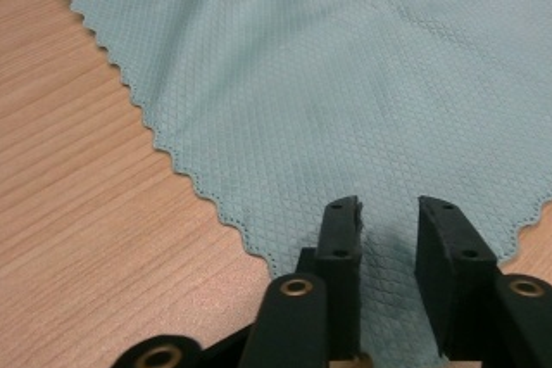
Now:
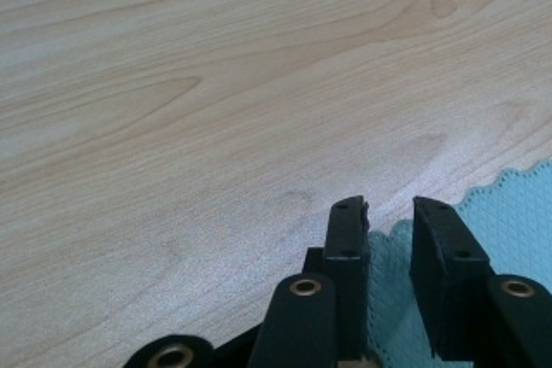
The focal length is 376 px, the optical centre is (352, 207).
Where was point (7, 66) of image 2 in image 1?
out of view
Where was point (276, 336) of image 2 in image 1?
on the gripper
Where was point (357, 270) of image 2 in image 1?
on the gripper
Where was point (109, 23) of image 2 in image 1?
out of view
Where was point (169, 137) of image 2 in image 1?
out of view
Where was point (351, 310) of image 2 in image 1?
on the gripper
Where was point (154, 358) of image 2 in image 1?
on the gripper
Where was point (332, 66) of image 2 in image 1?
out of view
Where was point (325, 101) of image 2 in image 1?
out of view
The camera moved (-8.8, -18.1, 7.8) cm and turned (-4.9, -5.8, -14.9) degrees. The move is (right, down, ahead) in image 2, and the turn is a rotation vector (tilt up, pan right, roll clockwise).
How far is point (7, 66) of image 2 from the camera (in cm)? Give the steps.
Same point in image 1: out of view, so can't triangulate
Depth ~ 14.1 cm
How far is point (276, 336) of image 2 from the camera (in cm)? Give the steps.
Same point in image 1: it moves with the camera, so can't triangulate
Depth ~ 5.8 cm
